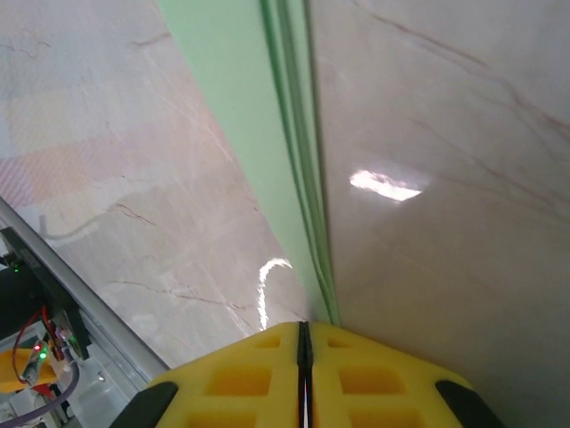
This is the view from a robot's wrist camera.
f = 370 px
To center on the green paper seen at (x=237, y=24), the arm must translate left.
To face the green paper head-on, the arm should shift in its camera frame up.
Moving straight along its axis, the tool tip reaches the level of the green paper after 13 mm.
